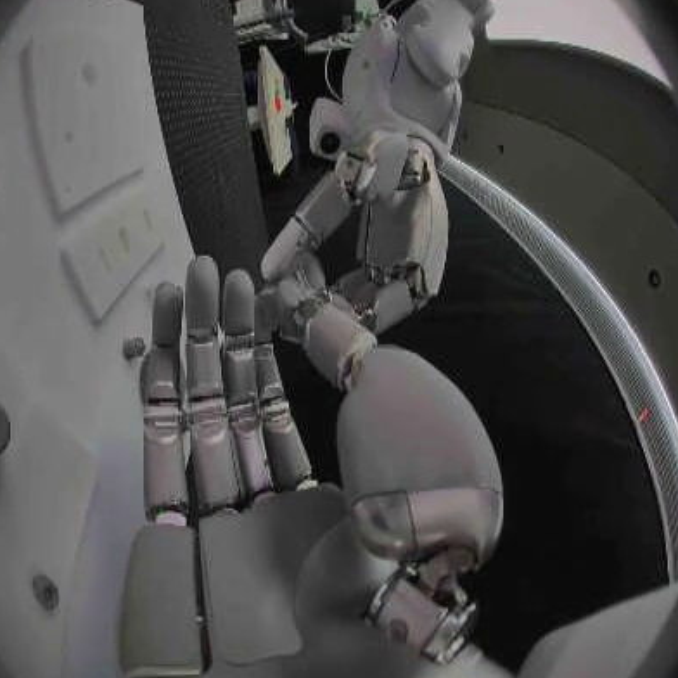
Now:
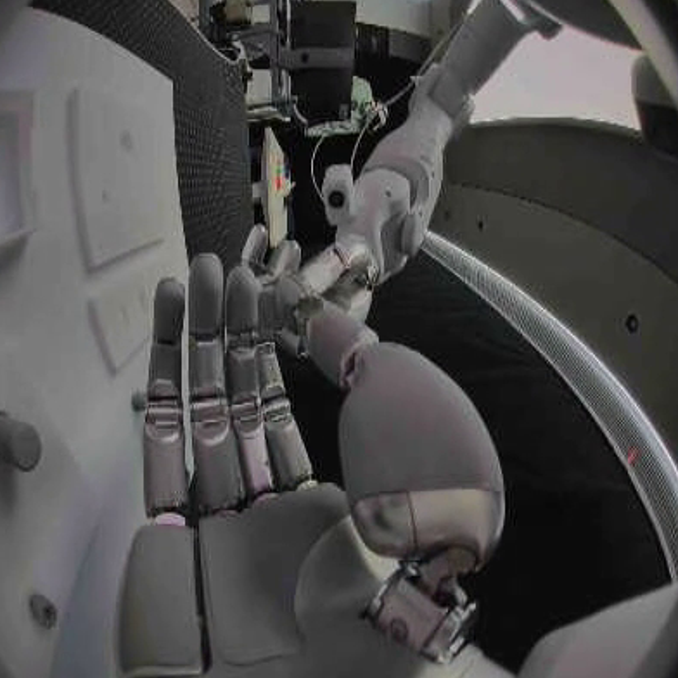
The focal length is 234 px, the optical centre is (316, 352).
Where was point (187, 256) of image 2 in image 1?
[174, 187]
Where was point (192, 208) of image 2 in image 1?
[177, 134]
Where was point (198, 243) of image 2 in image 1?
[186, 170]
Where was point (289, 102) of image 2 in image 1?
[285, 17]
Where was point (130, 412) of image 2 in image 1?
[120, 362]
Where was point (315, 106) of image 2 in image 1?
[315, 19]
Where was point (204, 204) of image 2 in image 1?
[192, 129]
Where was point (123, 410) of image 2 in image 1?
[112, 361]
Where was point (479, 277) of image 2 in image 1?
[498, 203]
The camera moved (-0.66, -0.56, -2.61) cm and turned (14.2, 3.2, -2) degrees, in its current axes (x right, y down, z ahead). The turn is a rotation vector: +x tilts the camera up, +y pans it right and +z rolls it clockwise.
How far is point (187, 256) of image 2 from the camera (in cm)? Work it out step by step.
In image 1: (174, 187)
Lens distortion: too large to triangulate
Estimated depth ≈ 27.1 cm
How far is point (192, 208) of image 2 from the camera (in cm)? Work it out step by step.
In image 1: (177, 134)
Lens distortion: too large to triangulate
Estimated depth ≈ 27.4 cm
